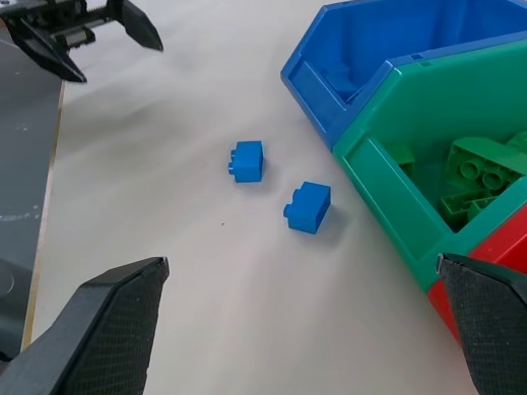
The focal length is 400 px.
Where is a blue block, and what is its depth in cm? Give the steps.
Position in the image: (310, 200)
Opposite edges: (296, 228), (318, 184)
Size in the image = √((318 - 296)² + (228 - 184)²) = 49 px
Actual size ≈ 3.3 cm
Depth = focal length × actual size / size in the image = 400 × 3.3 / 49 = 26.9 cm
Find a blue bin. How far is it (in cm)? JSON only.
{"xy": [357, 39], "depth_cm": 33.0}
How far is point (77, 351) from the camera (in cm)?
5.9
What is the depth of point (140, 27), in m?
0.375
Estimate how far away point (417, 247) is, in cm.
20.0
